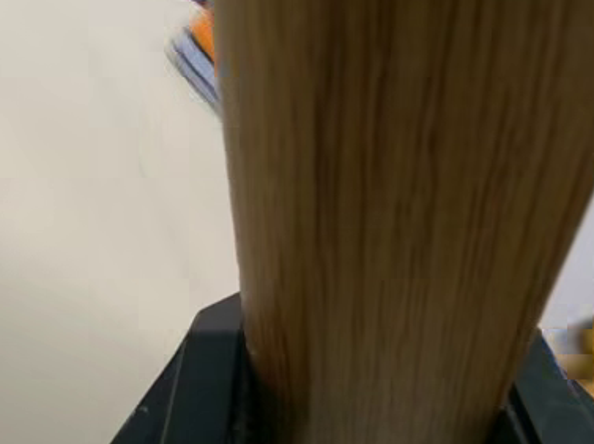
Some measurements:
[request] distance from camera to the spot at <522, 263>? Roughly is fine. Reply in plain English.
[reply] Somewhere near 0.05 meters.
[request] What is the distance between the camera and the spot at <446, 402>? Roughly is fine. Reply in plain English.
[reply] Roughly 0.06 meters.
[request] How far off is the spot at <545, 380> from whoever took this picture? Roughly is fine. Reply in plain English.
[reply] I'd estimate 0.07 meters.
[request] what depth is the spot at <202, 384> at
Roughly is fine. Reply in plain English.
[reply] The depth is 0.06 meters.
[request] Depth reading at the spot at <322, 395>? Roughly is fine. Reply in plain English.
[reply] Maybe 0.06 meters.
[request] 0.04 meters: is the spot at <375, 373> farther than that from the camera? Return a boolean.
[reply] True
